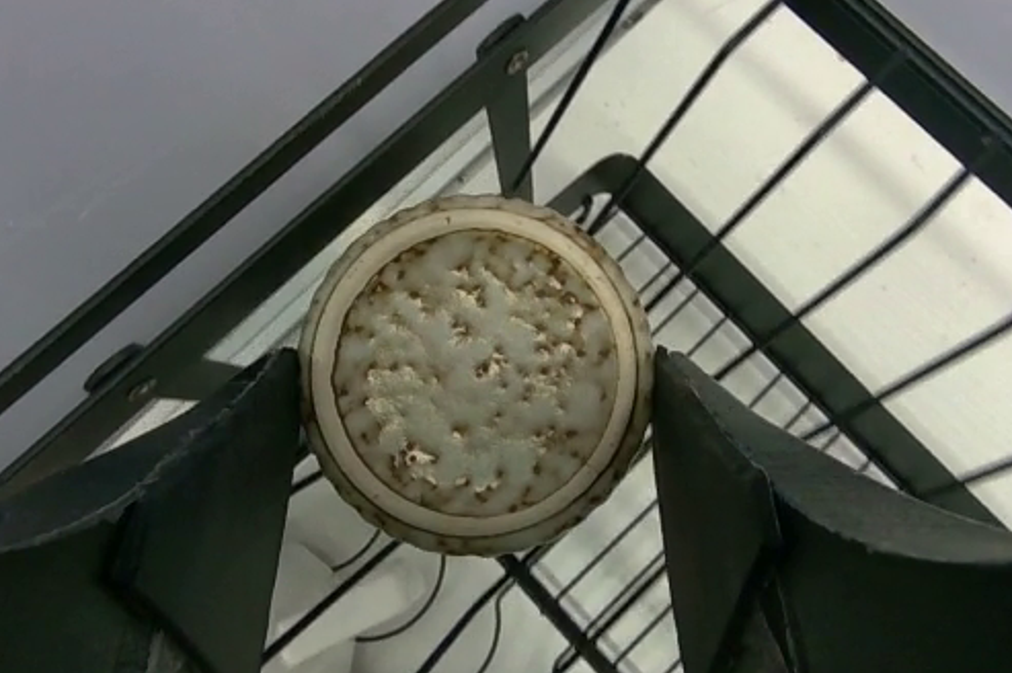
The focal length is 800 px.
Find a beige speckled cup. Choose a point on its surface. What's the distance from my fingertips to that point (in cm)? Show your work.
Where the fingertips would meet: pixel (473, 413), depth ≈ 14.8 cm
Beige speckled cup: pixel (475, 345), depth ≈ 14.7 cm
Forward = object depth − fingertip depth = 14.7 − 14.8 = -0.1 cm
Right of the fingertips ≈ 0.0 cm
Down from the fingertips ≈ -1.3 cm
Straight-line distance = √(forward² + right² + down²) = √((-0.1)² + 0.0² + (-1.3)²) = 1.3 cm
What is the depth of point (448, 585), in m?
0.35
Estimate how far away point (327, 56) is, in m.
0.31
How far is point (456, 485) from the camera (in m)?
0.14
